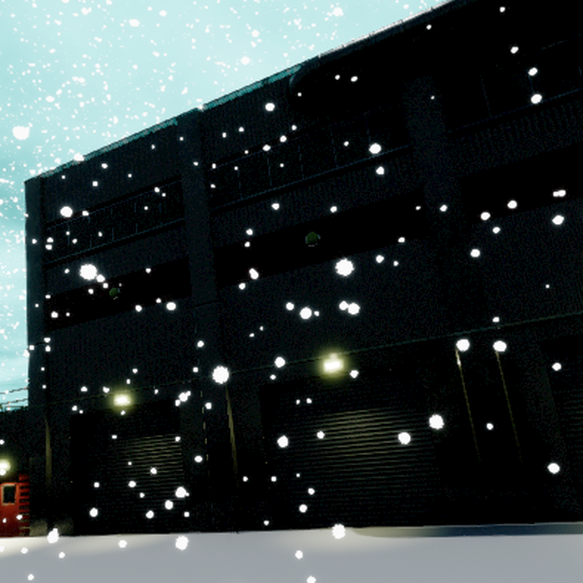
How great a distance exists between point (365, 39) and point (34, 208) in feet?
48.5

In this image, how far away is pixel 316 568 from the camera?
957cm

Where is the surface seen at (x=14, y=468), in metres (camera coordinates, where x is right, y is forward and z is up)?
(-11.26, 17.62, -7.18)

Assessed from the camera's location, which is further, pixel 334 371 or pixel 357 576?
pixel 334 371

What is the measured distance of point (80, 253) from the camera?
740 inches

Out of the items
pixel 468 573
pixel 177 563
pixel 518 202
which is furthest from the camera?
pixel 518 202

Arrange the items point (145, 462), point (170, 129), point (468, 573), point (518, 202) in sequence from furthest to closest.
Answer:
point (170, 129), point (145, 462), point (518, 202), point (468, 573)

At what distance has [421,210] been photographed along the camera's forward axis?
47.8 ft

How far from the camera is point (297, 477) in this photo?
1428cm

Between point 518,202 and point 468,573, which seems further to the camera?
point 518,202

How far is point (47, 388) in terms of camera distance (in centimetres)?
1780

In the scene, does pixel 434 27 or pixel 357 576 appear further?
pixel 434 27

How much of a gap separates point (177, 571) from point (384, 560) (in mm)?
4674

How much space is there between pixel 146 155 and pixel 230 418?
35.6ft

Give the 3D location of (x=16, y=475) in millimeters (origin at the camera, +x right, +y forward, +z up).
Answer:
(-11145, 17625, -7479)

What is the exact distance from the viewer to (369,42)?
14854mm

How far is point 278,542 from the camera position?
12.1 m

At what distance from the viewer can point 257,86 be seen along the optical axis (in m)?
17.4

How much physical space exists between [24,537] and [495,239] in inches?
759

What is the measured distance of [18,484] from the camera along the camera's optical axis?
690 inches

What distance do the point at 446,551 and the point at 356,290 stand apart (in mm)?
7383

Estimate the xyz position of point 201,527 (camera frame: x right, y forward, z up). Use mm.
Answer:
(-2972, 14556, -7696)

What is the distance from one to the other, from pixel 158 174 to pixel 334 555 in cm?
1446
